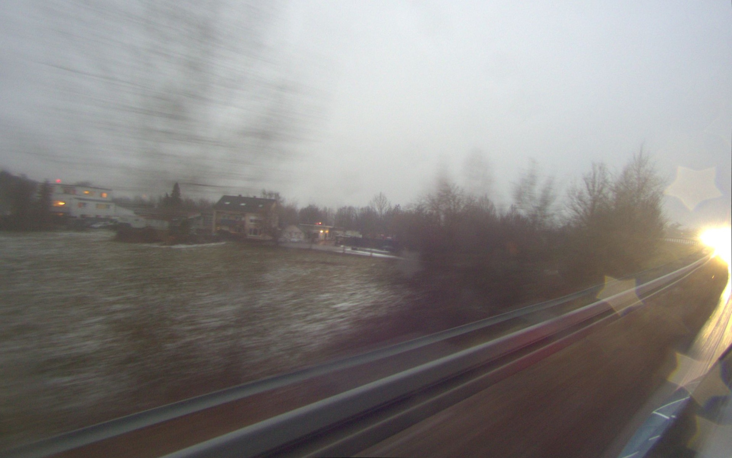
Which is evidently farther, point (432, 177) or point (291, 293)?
point (291, 293)

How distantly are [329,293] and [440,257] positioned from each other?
20.6 m

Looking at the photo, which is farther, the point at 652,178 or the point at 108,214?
the point at 652,178

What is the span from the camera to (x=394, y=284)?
9.88 m

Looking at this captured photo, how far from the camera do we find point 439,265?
10020 mm

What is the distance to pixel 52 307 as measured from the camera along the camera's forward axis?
20.5 feet

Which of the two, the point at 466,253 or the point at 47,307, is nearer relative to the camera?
the point at 47,307

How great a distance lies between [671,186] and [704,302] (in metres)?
24.4

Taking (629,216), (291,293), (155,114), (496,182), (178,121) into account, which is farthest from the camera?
(291,293)

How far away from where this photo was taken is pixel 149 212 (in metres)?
5.18

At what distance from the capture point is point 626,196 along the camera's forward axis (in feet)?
81.6

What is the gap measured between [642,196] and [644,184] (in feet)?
12.9

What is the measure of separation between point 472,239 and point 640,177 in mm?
19151

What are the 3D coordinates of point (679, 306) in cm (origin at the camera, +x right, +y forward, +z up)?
(650, 773, -161)

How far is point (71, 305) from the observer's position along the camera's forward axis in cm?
719

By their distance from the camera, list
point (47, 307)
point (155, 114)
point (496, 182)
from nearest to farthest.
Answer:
point (155, 114) → point (47, 307) → point (496, 182)

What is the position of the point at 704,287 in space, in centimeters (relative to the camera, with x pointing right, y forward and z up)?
(920, 1013, -161)

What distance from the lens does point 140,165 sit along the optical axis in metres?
5.89

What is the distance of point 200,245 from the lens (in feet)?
26.6

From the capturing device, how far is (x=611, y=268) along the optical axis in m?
19.4

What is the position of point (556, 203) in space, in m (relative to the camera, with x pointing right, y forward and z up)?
(9.60, 18.59, 1.01)

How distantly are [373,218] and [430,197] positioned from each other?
5678cm

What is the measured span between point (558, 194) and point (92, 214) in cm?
1996
